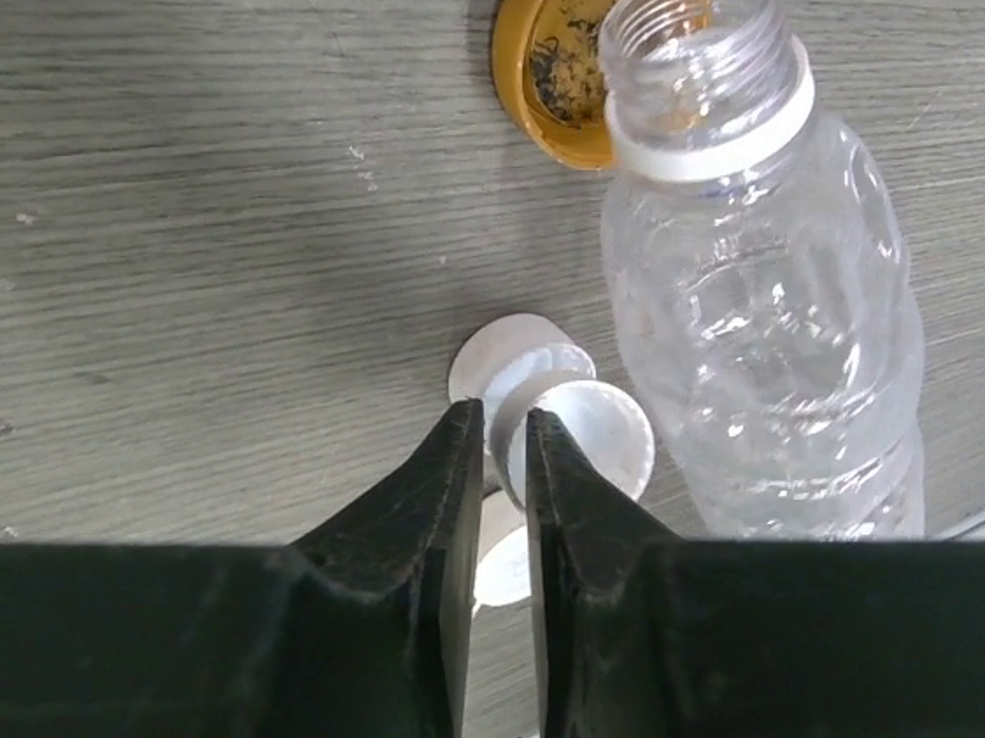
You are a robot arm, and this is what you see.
Turn this photo 90° to the right: does the white cap at [519, 369] end up below or above the bottle at [756, 255]?

above

If this picture were rotated 180 degrees, would the bottle at [756, 255] end up to the right or left of the white cap at [519, 369]?

left

Going from the bottom of the image toward the top, which do you get to later: the white cap at [519, 369] or the bottle at [756, 255]?

the bottle

